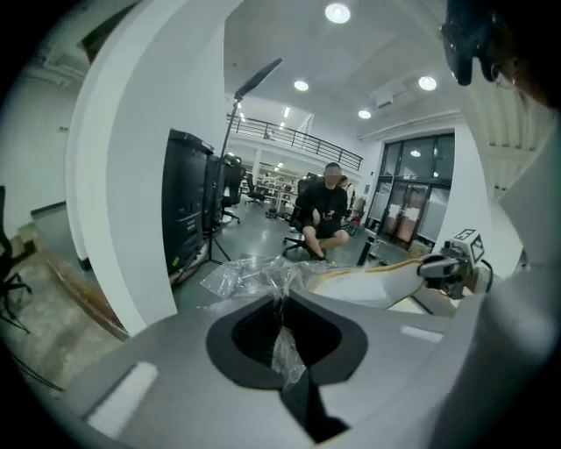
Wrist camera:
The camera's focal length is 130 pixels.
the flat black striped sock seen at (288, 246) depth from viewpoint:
not in the image
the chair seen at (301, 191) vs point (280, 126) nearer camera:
the chair seen at (301, 191)
